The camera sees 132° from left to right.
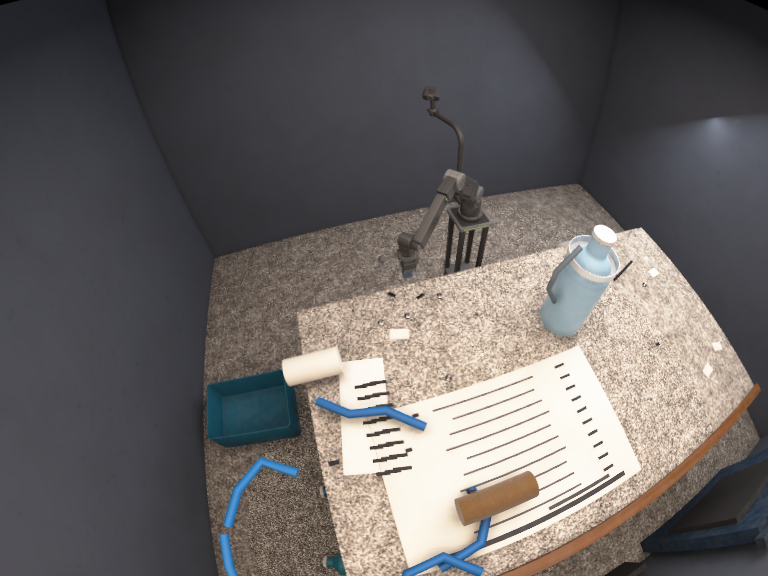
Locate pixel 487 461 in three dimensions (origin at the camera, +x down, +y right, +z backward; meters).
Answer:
(0.609, 0.363, -1.021)

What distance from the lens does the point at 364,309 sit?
4.880ft

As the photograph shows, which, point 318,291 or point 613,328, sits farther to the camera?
point 318,291

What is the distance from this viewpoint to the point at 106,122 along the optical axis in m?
1.295

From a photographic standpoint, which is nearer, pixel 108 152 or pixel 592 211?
pixel 108 152

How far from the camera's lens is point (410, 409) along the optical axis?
1174mm

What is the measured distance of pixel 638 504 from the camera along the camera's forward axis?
0.791 meters

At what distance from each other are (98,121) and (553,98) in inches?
138.67

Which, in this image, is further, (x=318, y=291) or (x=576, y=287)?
(x=318, y=291)

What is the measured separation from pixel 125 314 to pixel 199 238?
140.6cm

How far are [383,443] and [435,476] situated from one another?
0.723 ft

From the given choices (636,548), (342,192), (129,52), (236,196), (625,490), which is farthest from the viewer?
(342,192)

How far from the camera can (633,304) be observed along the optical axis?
137.9 cm

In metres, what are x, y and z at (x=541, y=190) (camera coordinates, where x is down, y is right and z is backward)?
(-1.077, 1.740, -3.292)

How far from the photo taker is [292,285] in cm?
264.6

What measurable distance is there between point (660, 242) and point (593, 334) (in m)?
2.091

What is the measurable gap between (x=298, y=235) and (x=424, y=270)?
1.241m

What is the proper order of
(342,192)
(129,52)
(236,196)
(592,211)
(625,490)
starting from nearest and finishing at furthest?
(625,490)
(129,52)
(236,196)
(342,192)
(592,211)

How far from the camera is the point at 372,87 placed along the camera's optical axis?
84.61 inches

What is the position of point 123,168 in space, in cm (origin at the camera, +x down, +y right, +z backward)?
(-72.9, -158.9, -150.3)

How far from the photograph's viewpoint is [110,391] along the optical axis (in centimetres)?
111.3

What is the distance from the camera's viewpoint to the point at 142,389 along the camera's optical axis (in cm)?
137.3

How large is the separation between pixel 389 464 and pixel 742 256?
9.573 feet
